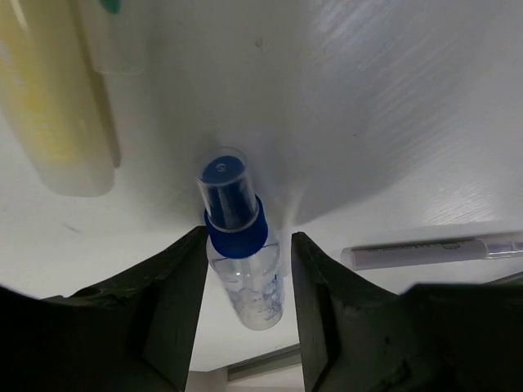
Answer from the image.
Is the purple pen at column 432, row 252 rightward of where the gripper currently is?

yes

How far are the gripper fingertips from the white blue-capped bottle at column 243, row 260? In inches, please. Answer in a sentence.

That's about 0.8 inches.

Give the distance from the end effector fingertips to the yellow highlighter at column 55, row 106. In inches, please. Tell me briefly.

3.6 inches, roughly.

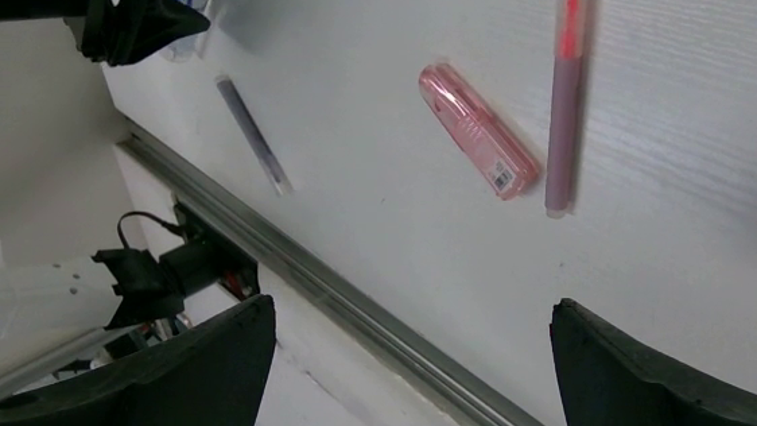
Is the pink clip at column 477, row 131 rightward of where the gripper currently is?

yes

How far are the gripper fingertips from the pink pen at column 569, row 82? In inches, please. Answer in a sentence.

That's about 5.4 inches.

